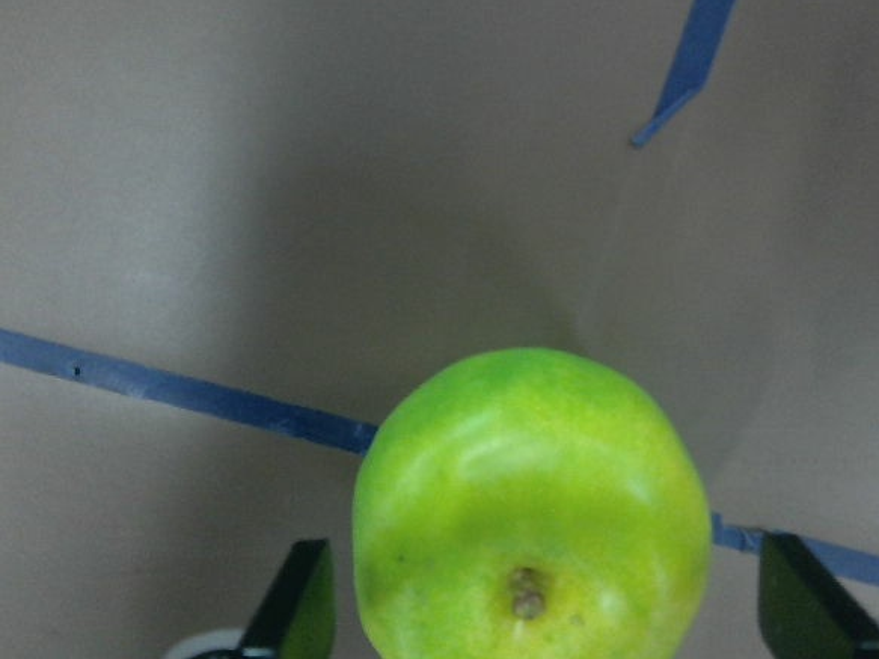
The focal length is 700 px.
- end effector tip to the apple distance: 3 cm
